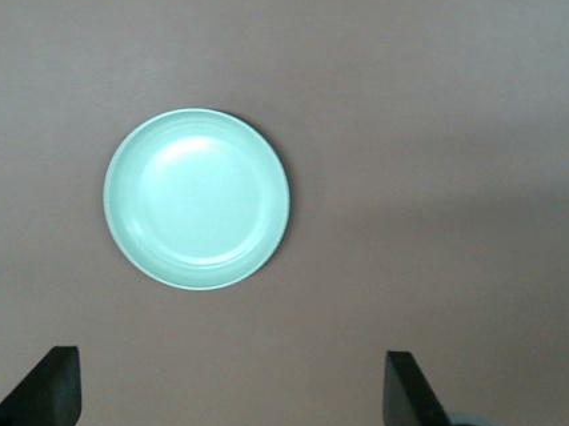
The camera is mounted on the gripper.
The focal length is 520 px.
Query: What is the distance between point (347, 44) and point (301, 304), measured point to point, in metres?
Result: 0.294 m.
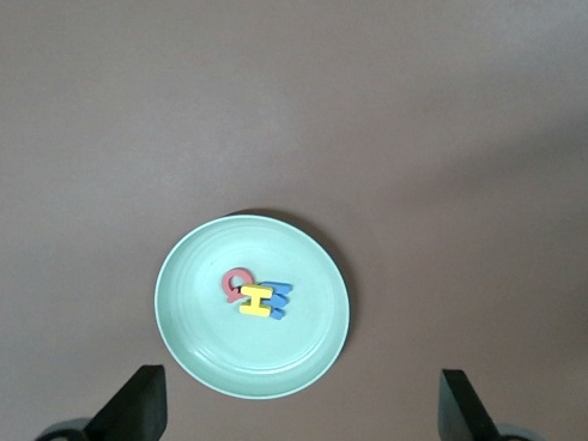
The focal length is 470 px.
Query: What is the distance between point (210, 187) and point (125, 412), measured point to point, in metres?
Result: 0.368 m.
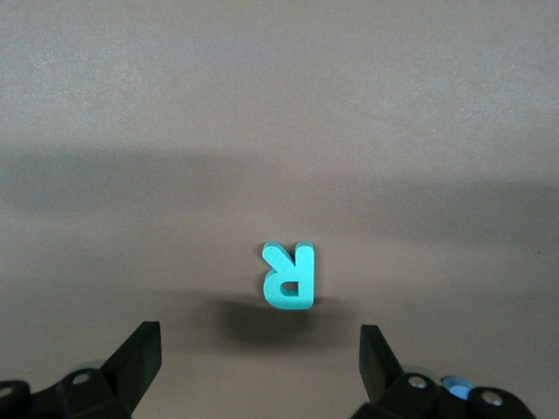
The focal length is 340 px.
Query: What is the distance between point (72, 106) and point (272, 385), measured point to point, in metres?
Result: 0.176 m.
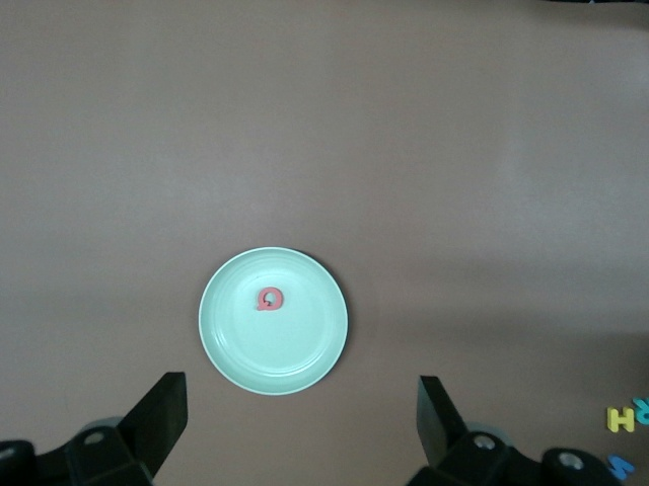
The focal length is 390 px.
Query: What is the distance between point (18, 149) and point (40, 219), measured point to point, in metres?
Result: 0.102 m.
